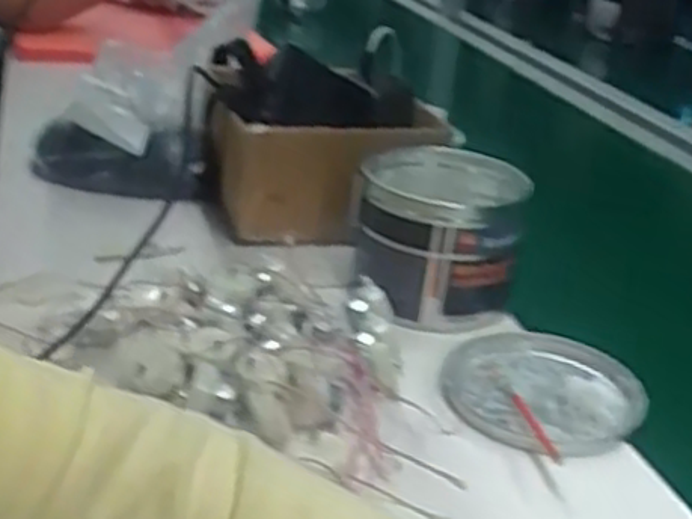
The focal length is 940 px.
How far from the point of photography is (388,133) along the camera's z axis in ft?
2.531

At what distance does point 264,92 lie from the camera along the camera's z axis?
0.896m

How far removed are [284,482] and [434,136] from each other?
0.512 meters

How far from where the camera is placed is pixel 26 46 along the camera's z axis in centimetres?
122.7

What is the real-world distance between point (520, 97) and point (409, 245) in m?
0.910

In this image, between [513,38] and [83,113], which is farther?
[513,38]

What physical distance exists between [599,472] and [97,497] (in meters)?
0.356

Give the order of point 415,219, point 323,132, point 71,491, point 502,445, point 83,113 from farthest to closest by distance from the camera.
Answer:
point 83,113 → point 323,132 → point 415,219 → point 502,445 → point 71,491

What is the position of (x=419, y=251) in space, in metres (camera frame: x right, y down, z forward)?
(0.053, -0.006, 0.671)

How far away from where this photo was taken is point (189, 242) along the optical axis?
0.794 meters

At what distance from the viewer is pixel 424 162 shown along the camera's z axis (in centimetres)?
76.4

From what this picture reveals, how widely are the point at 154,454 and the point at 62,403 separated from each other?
3.3 cm

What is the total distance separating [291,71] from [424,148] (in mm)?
175

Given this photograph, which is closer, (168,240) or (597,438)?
(597,438)

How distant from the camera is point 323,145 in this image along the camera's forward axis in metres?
0.756

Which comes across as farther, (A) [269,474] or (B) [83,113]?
(B) [83,113]

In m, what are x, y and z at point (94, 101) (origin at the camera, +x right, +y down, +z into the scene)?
(-0.234, -0.147, 0.881)

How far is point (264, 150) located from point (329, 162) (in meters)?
0.053

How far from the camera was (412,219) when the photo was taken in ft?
2.171

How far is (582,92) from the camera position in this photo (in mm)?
1429

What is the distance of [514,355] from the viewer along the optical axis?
26.31 inches

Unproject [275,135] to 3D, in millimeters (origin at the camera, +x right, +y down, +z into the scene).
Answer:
(-56, -98, 743)

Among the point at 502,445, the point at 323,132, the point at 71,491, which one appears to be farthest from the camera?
the point at 323,132
